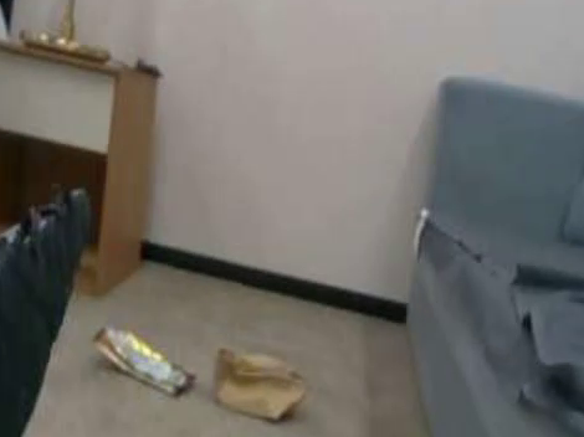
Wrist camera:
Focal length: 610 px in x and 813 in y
Question: If I'm looking through this camera, how far away is the brown paper bag?
(1) 1173 mm
(2) 2558 mm
Answer: (1) 1173 mm

Question: How long is the brown paper bag in actual size?
(1) 343 mm
(2) 176 mm
(3) 46 mm
(4) 90 mm
Answer: (2) 176 mm

